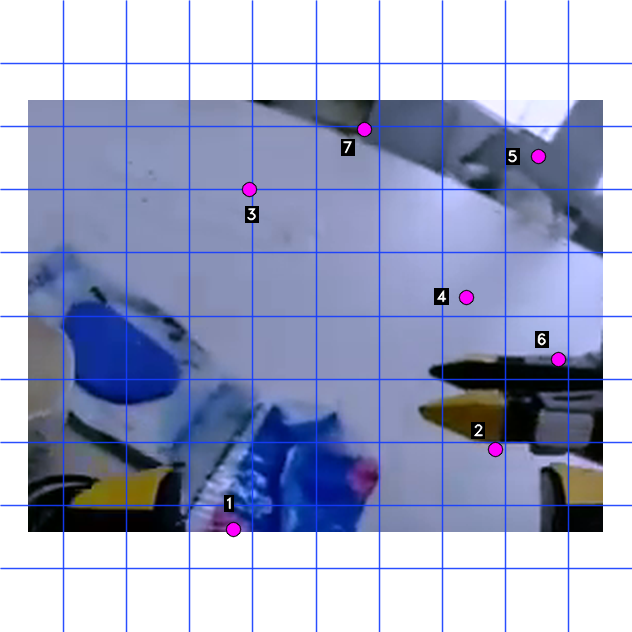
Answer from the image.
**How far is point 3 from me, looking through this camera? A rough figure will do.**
24 inches

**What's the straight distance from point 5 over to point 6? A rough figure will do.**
100 inches

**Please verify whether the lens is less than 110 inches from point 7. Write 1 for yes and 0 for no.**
1

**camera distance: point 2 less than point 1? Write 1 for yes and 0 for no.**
0

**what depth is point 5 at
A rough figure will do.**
90 inches

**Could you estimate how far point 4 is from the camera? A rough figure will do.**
25 inches

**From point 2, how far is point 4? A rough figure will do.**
11 inches

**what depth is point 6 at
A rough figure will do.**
11 inches

